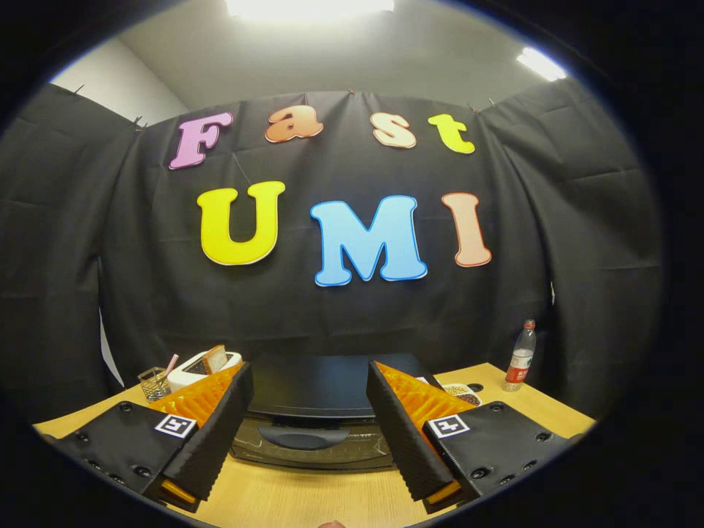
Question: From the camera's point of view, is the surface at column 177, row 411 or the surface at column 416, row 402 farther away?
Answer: surface at column 416, row 402

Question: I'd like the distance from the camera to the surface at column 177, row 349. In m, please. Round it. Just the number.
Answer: 0.56

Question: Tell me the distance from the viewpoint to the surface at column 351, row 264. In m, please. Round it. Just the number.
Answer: 0.67

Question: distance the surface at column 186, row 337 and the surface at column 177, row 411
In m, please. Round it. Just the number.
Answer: 0.71

